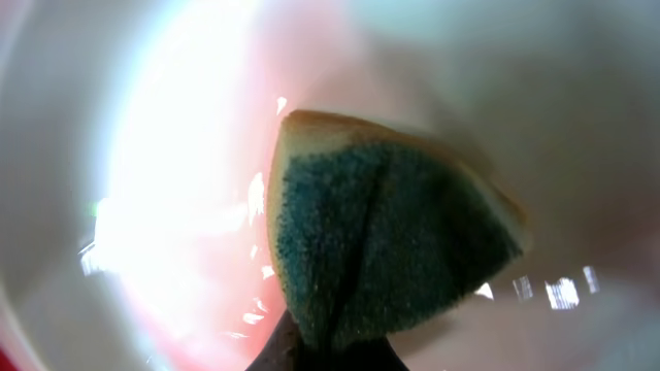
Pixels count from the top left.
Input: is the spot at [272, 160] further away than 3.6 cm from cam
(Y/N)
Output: Y.
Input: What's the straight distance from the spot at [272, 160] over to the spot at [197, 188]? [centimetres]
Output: 2.3
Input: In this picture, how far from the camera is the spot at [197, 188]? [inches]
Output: 3.6
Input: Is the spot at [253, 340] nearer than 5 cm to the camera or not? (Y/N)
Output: N.
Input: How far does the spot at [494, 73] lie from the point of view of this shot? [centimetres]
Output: 7.4
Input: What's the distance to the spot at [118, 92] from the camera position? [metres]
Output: 0.084
